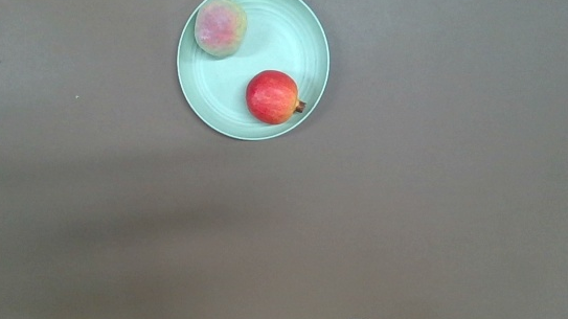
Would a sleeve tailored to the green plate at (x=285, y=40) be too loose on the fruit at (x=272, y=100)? yes
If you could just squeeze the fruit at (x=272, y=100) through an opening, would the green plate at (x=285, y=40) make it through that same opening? no
